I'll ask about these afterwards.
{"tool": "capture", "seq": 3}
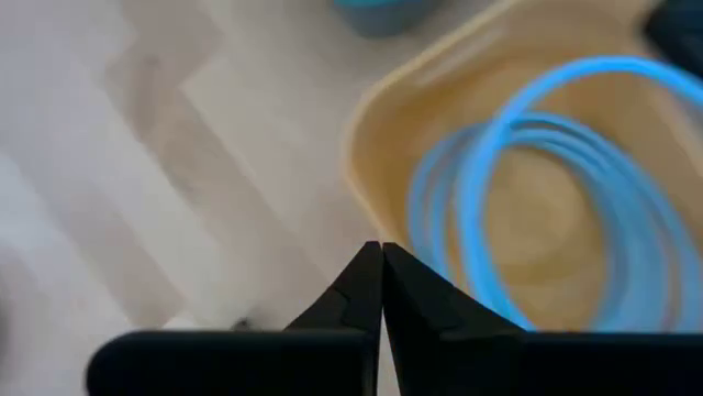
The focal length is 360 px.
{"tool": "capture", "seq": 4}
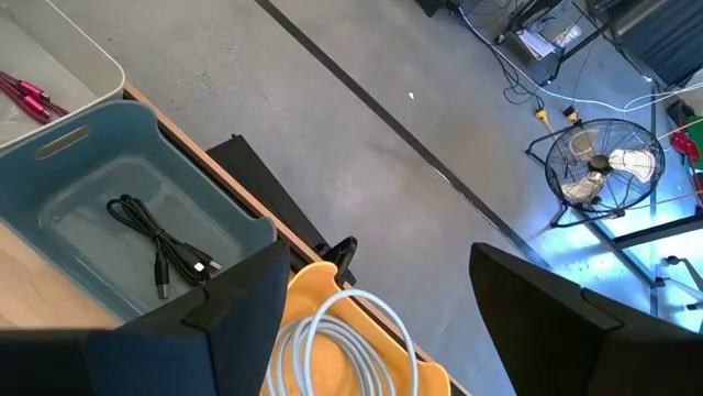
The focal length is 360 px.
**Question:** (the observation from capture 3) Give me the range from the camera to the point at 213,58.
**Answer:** 24.4 cm

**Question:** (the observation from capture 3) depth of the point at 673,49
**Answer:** 19.0 cm

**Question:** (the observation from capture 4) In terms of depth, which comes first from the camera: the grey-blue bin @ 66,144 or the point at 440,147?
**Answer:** the grey-blue bin @ 66,144

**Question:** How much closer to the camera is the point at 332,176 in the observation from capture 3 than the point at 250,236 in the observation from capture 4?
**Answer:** 13.8 cm

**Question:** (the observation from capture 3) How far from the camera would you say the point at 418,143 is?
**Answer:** 22.7 cm

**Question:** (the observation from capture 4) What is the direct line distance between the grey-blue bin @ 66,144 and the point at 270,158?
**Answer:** 115.2 cm

